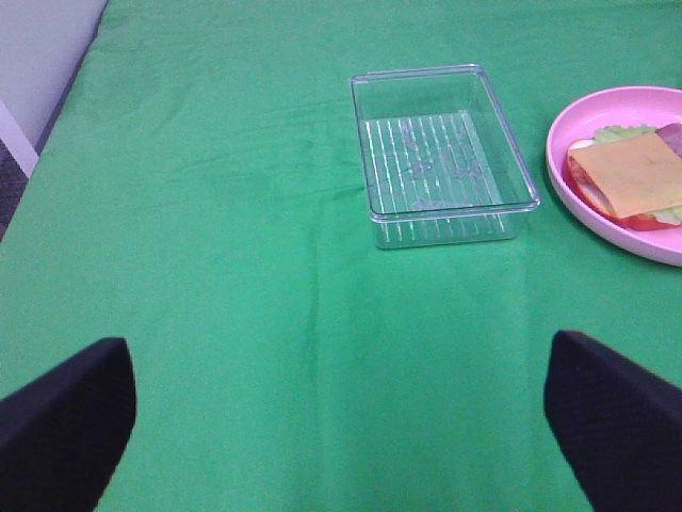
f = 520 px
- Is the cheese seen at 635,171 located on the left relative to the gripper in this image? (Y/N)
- N
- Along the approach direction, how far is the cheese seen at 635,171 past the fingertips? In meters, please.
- 0.333 meters
